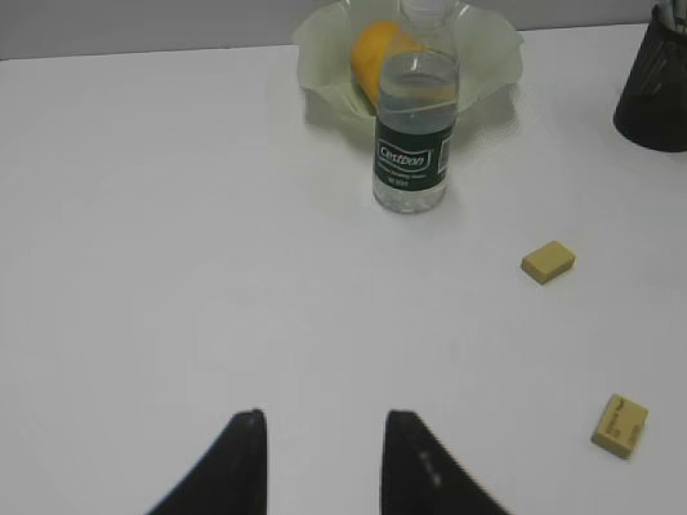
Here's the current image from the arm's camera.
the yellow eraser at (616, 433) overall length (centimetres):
3.2
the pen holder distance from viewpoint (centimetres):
52.5
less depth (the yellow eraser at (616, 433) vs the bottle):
yellow eraser
